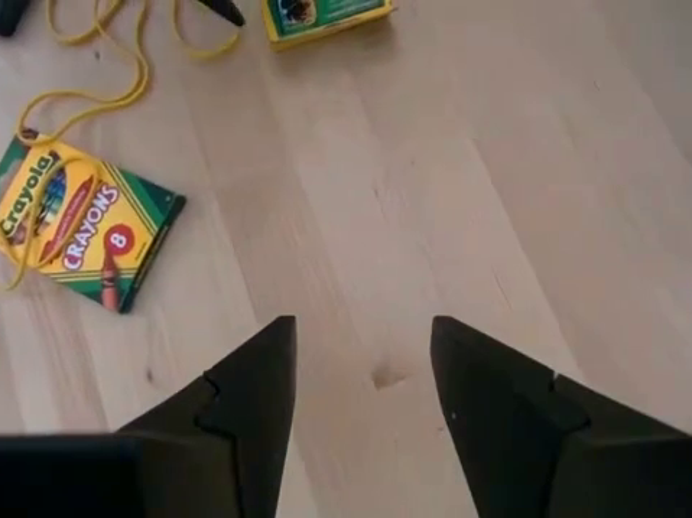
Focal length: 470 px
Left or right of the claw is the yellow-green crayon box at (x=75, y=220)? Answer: left
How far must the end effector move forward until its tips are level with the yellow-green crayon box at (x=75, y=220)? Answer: 15.4cm
